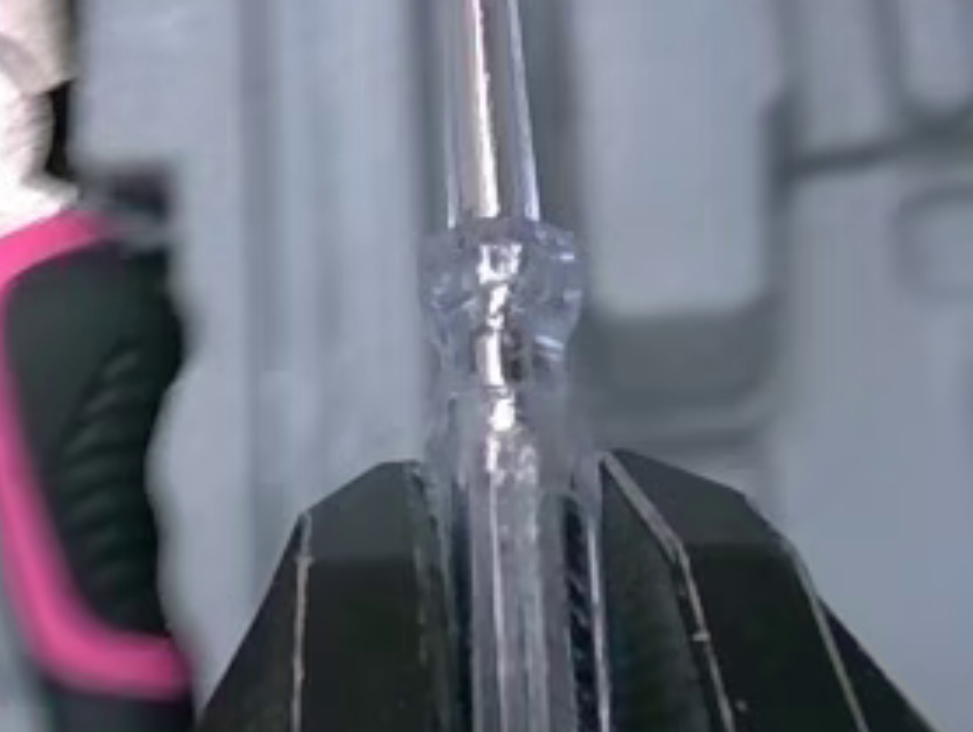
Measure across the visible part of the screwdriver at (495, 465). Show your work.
Real size ≈ 1.3 cm
Edges: (427, 470), (595, 459)
Size in the image = √((595 - 427)² + (470 - 459)²) = 168 px
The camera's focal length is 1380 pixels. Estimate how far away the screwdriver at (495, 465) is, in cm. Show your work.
Depth = focal length · real size / size in the image = 1380 · 1.3 / 168 = 10.7 cm
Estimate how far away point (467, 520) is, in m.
0.103
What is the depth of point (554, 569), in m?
0.100
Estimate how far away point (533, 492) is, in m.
0.103
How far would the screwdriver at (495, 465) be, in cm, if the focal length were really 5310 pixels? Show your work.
Depth = focal length · real size / size in the image = 5310 · 1.3 / 168 = 41.1 cm
